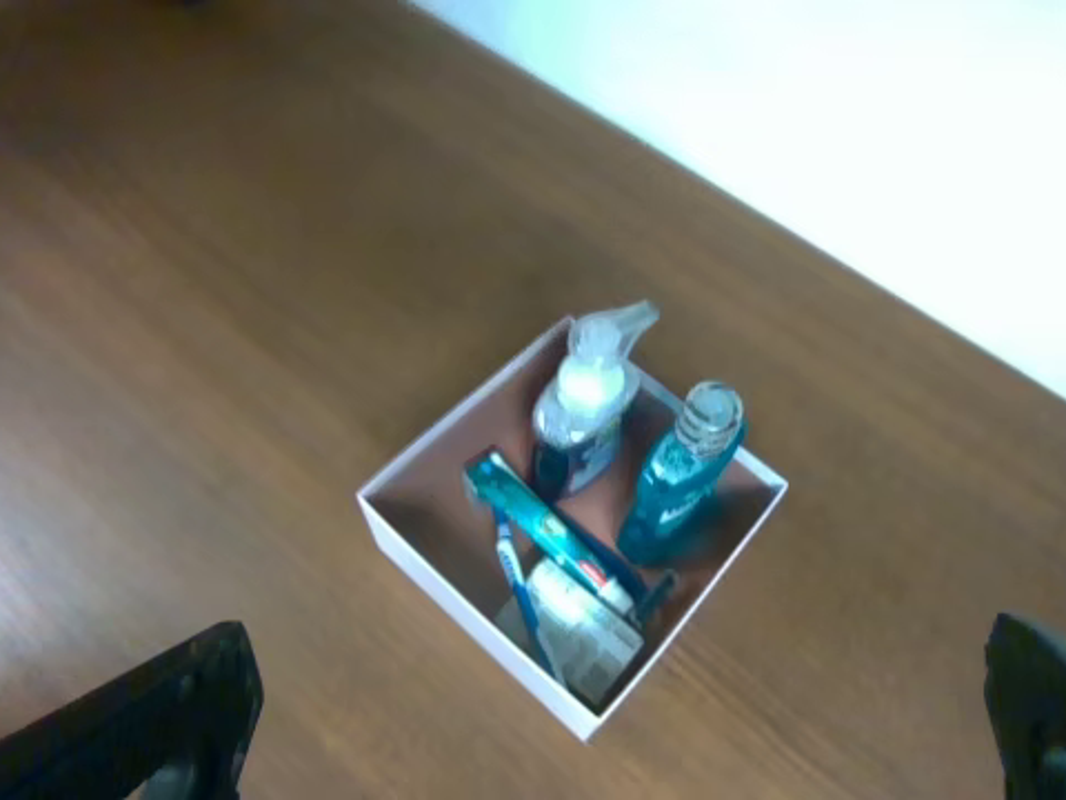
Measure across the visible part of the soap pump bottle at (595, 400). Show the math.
Actual size ≈ 5.2 cm
Opposite edges: (549, 385), (625, 411)
Apparent size = √((625 - 549)² + (411 - 385)²) = 80 px
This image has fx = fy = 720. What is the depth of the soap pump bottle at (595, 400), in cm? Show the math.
Depth = focal length · actual size / apparent size = 720 · 5.2 / 80 = 46.8 cm
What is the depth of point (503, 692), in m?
0.470
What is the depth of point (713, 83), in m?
0.673
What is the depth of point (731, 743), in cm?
46.9
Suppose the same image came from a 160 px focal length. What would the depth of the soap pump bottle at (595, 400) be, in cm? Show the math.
Depth = focal length · actual size / apparent size = 160 · 5.2 / 80 = 10.4 cm
